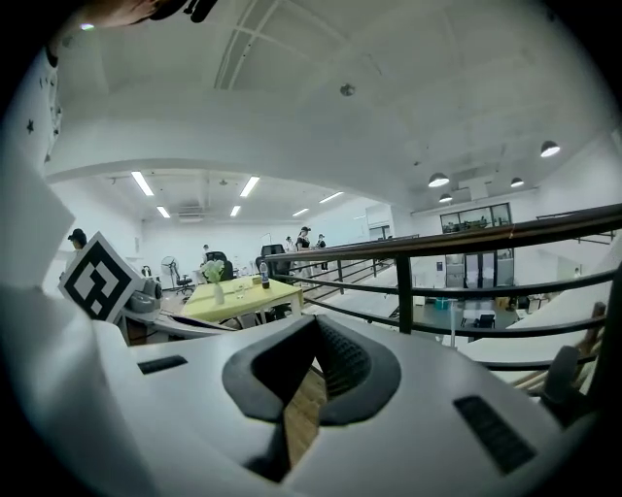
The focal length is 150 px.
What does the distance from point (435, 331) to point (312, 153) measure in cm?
255.7

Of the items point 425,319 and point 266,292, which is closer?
point 266,292

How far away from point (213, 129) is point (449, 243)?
7.544 feet

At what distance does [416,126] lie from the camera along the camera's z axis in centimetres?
218.3

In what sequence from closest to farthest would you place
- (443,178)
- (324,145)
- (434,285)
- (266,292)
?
(266,292) < (324,145) < (443,178) < (434,285)

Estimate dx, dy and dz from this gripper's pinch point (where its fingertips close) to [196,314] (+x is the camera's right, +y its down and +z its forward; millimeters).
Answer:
(-677, 361, 569)

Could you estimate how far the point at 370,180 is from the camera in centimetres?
323.0

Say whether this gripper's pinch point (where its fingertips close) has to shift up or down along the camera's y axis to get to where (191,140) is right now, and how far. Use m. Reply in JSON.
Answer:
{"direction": "up", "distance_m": 1.212}

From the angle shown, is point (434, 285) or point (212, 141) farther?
point (434, 285)

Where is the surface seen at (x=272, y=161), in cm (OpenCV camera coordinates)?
(-56.5, -113.0, 181.3)

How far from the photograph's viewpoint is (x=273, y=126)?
1.656 metres

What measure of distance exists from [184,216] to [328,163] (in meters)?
5.662

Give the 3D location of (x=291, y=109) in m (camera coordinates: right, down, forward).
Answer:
(-0.325, -1.913, 1.631)

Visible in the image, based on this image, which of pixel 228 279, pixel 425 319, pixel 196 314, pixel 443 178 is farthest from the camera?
pixel 425 319

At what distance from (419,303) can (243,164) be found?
7296 mm

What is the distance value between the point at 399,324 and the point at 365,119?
3.011m

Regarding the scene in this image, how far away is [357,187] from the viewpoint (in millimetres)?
3067

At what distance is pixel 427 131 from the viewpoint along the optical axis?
2.239 metres

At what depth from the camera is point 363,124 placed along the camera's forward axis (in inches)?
84.75

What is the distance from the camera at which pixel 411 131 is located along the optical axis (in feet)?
7.595

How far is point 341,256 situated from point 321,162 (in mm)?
2046

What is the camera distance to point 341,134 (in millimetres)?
2217

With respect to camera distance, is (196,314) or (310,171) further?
(310,171)

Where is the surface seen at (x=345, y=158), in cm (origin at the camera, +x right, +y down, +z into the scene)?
(60.0, -163.9, 254.8)

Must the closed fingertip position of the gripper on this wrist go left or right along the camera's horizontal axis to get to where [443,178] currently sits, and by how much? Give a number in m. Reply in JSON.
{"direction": "right", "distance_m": 3.066}

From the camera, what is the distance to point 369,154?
2.762 meters

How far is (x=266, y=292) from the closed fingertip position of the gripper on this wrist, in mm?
1067
